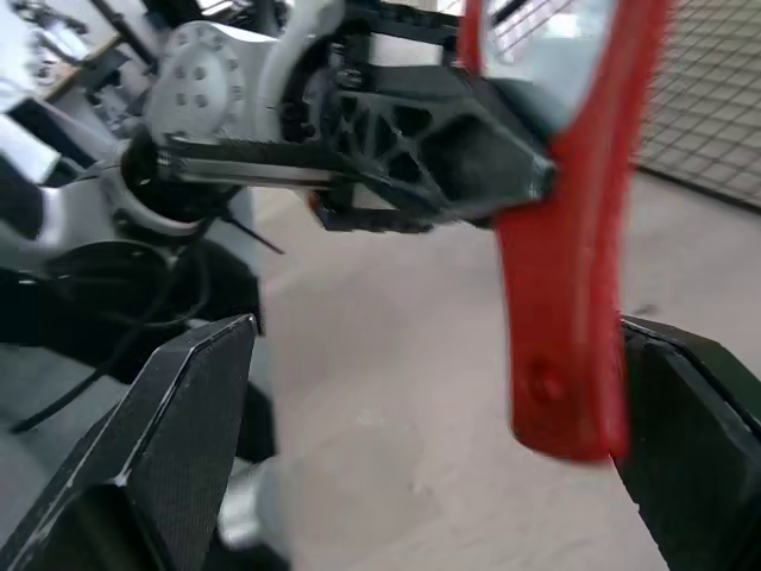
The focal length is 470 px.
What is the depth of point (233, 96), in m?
0.200
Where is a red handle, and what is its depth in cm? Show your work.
Location: (559, 244)
Opposite edges: (496, 218), (620, 230)
Apparent size = sqrt((620 - 496)^2 + (230 - 218)^2) = 125 px
Real size: about 1.7 cm
Distance from the camera = focal length * real size / apparent size = 470 * 1.7 / 125 = 6.4 cm
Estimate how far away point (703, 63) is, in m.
0.253
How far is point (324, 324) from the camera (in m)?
0.276
